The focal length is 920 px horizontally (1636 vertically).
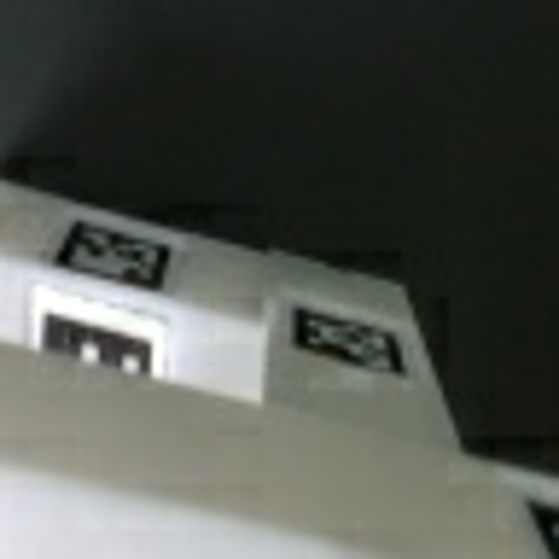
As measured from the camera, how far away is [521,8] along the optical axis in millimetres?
190

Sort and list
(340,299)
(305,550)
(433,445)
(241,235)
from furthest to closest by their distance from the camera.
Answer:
1. (241,235)
2. (340,299)
3. (433,445)
4. (305,550)

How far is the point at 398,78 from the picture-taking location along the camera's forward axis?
191 millimetres

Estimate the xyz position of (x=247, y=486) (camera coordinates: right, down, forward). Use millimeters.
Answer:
(-4, 13, 105)

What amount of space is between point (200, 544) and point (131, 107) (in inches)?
4.05

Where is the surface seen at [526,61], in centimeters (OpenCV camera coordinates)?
(5.2, -2.6, 19.1)

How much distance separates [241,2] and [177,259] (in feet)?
0.113

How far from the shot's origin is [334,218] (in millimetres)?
194

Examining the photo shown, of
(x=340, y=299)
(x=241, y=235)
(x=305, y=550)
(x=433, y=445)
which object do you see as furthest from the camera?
(x=241, y=235)

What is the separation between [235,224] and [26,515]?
101 mm

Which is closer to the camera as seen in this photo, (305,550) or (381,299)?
(305,550)

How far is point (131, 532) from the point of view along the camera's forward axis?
9.8 centimetres

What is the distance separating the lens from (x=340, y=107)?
0.630 feet

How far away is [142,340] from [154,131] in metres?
0.040

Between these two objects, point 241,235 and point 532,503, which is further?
point 241,235

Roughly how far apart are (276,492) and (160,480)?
13mm

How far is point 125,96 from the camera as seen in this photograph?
192 mm

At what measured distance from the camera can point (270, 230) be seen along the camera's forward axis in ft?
0.638

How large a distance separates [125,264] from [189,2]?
0.038 meters

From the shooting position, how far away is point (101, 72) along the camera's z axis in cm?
19.2

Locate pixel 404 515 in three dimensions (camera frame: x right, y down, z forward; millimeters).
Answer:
(15, 16, 107)

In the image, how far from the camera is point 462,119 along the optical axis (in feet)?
0.630

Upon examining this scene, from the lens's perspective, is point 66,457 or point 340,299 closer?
point 66,457
